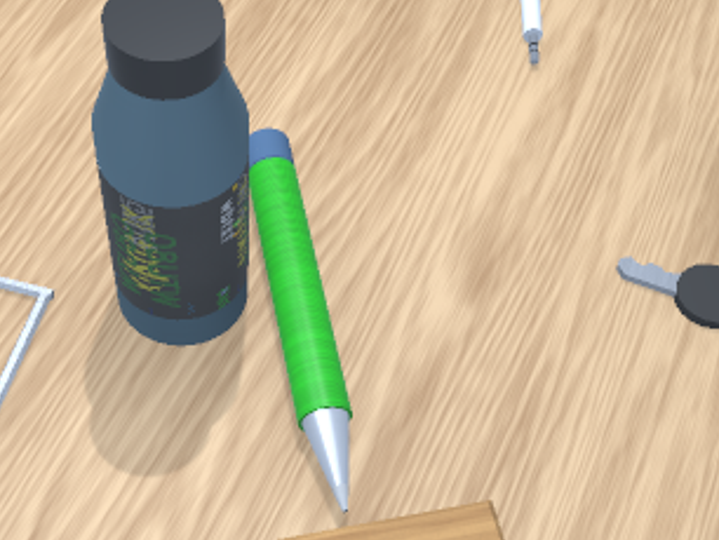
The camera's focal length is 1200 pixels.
1. What is the distance between the camera and the bottle at column 172, row 160? (in inches) No need to be exact. Tell me briefly.
Around 12 inches.
2. How far is the bottle at column 172, row 160 from the hex key at column 12, row 360? (in inches) No need to be exact. Tell me briefly.
4 inches or so.
3. I need to know which of the spot at column 292, row 38 and the marker at column 299, row 306 is farther from the camera. Tell me briefly.
The spot at column 292, row 38 lies farther out.
4. Depth-wise, which is further back, the hex key at column 12, row 360 or the spot at column 628, row 130? Tell me briefly.
The spot at column 628, row 130.
5. How long would a straight line from the marker at column 299, row 306 to the spot at column 41, row 334 be? (in inches) No need to be exact. Tell me briefly.
I'd say 3 inches.
6. Depth estimate for the spot at column 29, row 252, please. (in inches) No need to be exact. Tell me briefly.
16 inches from the camera.
